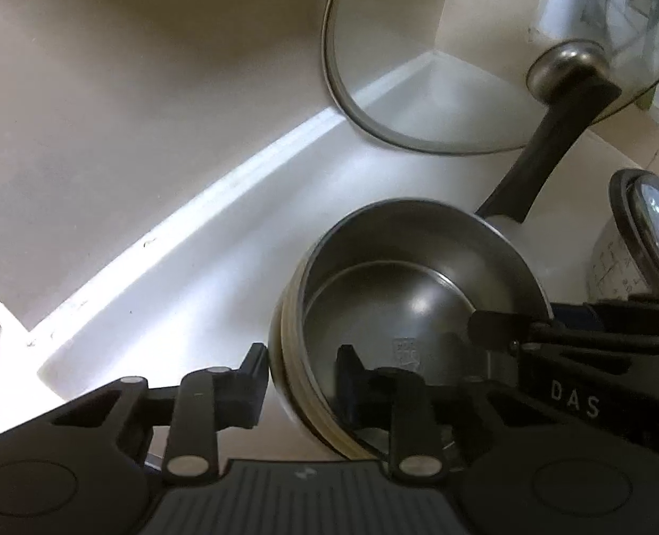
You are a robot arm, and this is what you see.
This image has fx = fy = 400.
**If you stretched a string from pixel 13,395 straight to pixel 120,166, how long would it be in centimeters?**
17.1 cm.

**What's farther from the viewpoint: pixel 299,86 or pixel 120,166?**
Pixel 299,86.

**Camera distance of pixel 234,154 in centimeters?**
22.9 cm.

**What's the z-distance of pixel 150,290 from the camera in centimeters?**
20.4 cm.

**distance pixel 234,154 and pixel 136,364
[centimeters]**
14.1 cm.

**Please tell me the depth of pixel 13,395 as seen from the camera. [centimeters]**
18.5 cm.

**What's the spatial distance between pixel 299,86 and pixel 194,164 in centimeters?**
9.5 cm.

